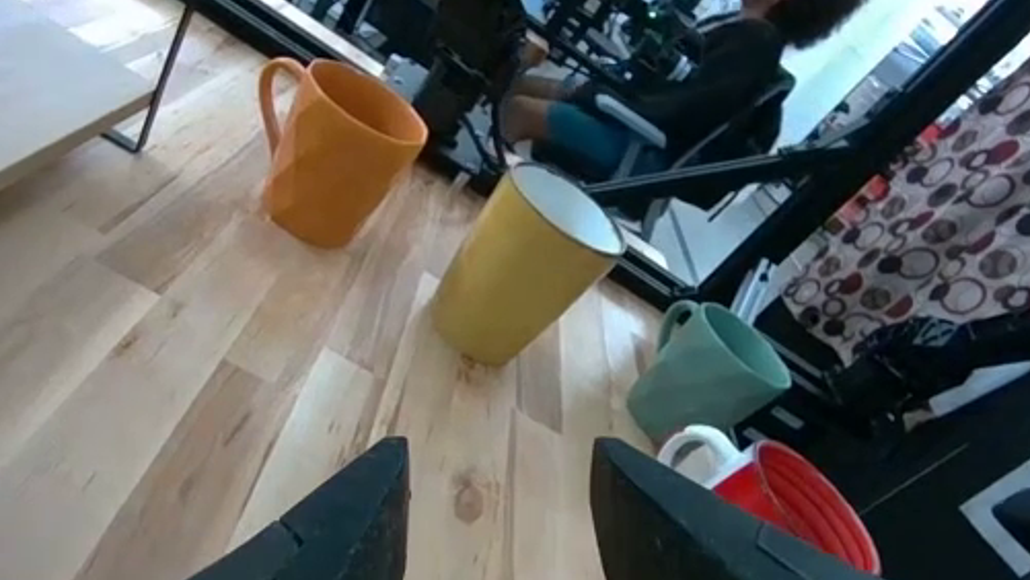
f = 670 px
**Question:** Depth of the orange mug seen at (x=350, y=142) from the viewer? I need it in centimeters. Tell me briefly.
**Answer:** The camera is separated from the orange mug seen at (x=350, y=142) by 40.9cm.

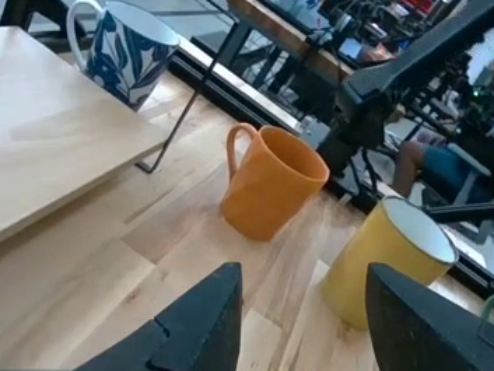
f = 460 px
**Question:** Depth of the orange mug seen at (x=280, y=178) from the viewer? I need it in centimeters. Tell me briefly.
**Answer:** The camera is separated from the orange mug seen at (x=280, y=178) by 44.6cm.

